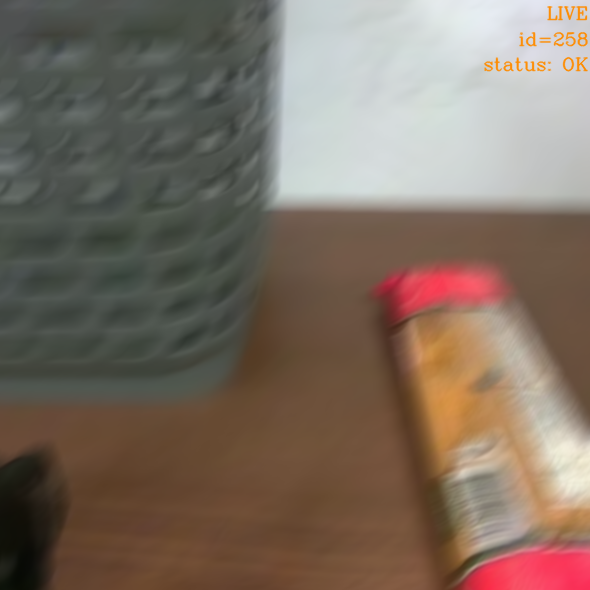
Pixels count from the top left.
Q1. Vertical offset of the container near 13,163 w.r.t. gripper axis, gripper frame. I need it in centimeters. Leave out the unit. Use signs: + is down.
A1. -0.7

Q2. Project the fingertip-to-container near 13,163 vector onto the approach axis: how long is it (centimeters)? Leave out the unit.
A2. 18.3

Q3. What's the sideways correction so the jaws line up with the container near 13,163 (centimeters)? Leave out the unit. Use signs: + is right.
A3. -15.2

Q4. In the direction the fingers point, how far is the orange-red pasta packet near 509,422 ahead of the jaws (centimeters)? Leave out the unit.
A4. 16.6

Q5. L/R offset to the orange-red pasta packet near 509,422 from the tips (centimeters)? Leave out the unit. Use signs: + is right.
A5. 8.4

